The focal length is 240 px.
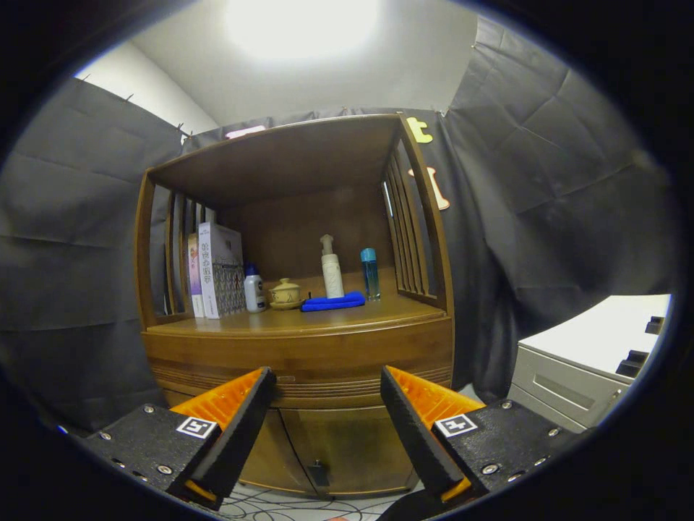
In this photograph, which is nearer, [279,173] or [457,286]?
[279,173]

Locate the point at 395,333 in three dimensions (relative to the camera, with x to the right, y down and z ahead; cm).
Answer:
(6.6, 11.0, 29.4)

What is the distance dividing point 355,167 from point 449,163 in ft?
2.958

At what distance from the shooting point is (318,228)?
71.7 centimetres

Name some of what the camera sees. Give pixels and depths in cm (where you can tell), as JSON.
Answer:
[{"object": "blue-capped bottle", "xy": [370, 273], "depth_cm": 62.3}, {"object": "pump bottle", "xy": [331, 268], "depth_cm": 62.4}, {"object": "wooden cabinet", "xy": [297, 362], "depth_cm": 29.2}, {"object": "yellowish lidded pot", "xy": [285, 293], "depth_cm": 54.9}, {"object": "grey-white cabinet", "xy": [586, 362]}, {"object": "small white bottle", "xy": [254, 288], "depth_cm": 55.4}]

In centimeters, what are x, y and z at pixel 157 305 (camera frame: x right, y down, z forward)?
(-91.3, 24.1, 86.3)

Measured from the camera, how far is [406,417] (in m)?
0.087

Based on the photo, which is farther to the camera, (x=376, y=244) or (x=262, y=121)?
(x=262, y=121)

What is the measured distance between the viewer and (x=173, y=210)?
485 millimetres

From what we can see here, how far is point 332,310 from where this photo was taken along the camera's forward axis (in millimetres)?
467

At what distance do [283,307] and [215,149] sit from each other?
1.437 feet

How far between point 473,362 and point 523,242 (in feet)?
2.372

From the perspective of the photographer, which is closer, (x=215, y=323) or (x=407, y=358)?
(x=407, y=358)

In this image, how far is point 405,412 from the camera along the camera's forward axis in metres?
0.090

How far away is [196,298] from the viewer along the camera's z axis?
47.6 cm

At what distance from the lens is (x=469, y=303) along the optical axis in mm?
1082

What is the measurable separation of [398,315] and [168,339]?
386mm

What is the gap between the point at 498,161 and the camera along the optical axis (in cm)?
89.6
